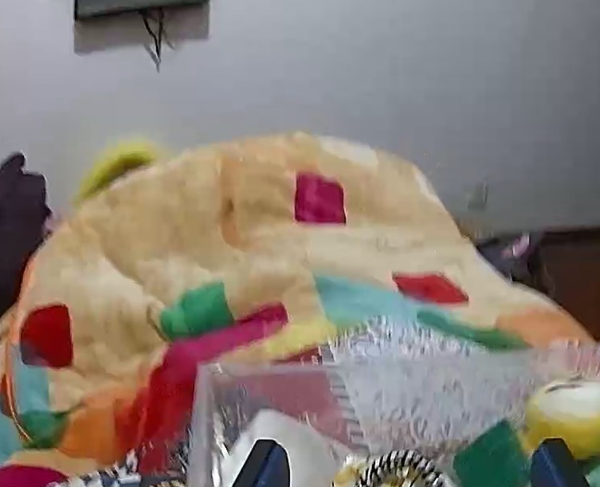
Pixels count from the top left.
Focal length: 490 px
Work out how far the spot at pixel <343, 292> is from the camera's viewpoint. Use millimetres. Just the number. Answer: 541
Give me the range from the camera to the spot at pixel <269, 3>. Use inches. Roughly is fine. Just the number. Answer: 55
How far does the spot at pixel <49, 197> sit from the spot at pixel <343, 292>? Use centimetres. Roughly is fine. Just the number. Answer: 127
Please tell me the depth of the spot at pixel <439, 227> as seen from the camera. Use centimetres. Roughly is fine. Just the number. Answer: 83
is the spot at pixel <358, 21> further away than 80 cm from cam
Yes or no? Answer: Yes.
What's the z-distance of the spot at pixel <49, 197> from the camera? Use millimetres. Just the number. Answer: 1435
